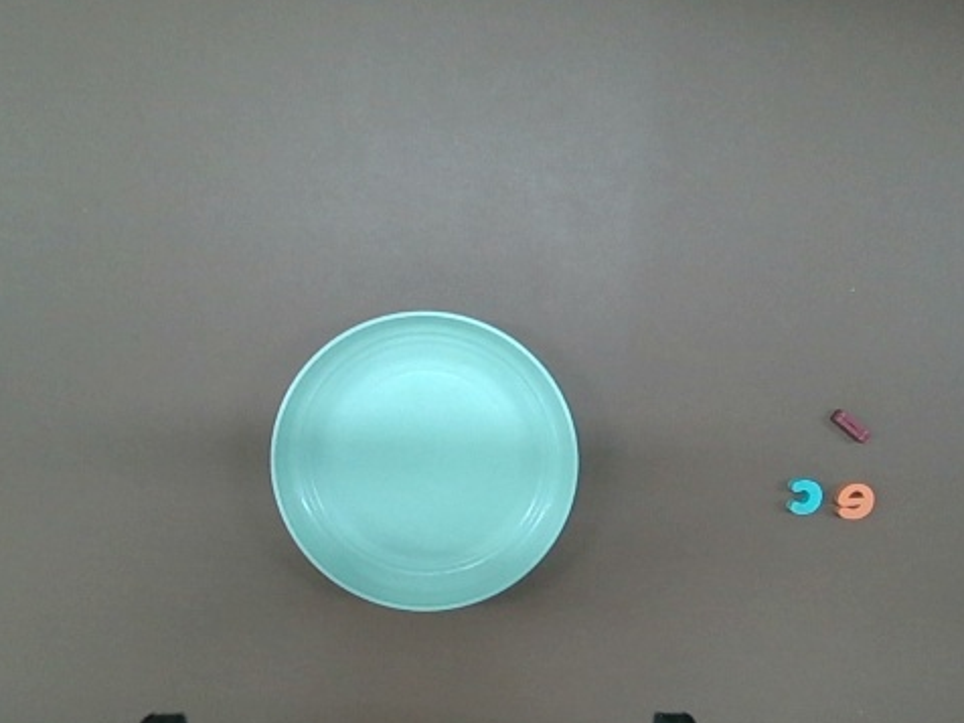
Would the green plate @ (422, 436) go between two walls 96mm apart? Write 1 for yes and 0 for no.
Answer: 0
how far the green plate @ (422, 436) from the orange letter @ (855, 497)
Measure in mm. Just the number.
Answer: 300
